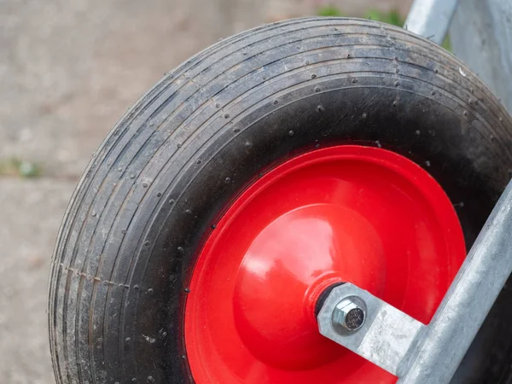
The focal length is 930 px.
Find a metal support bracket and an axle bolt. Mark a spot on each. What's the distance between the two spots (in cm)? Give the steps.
Metal support bracket: at (375, 329), depth: about 61.9 cm
Axle bolt: at (349, 315), depth: about 60.4 cm
Gap in the image plane: about 2.2 cm
Depth gap = 61.9 - 60.4 = 1.5 cm
Straight-line distance = sqrt(gap in the image plane^2 + depth gap^2) = sqrt(2.2^2 + 1.5^2) = 2.7 cm
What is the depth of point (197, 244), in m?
0.600
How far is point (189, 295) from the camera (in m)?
0.617
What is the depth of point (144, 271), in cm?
58.8
